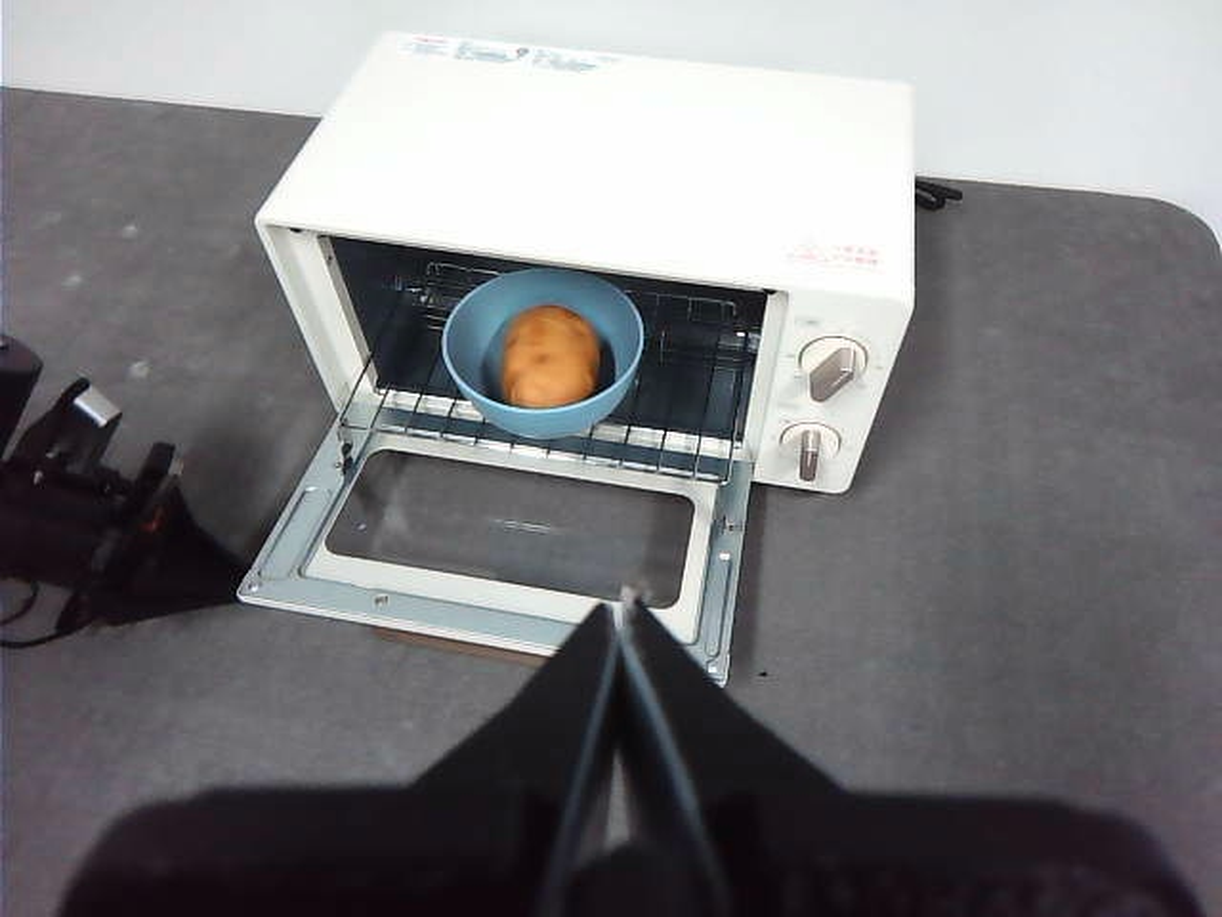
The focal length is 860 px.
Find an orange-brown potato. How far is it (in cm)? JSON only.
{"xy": [548, 371], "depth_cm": 49.0}
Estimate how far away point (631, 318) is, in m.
0.51
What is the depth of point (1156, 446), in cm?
64.6
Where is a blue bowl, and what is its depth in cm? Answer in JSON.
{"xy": [472, 339], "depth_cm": 52.8}
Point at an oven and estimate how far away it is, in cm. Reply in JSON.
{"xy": [736, 195], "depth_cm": 48.5}
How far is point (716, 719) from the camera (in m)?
0.09
